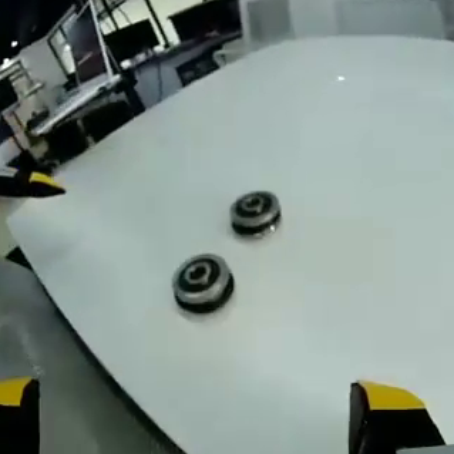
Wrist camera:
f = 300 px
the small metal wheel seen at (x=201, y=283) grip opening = 0.040 meters
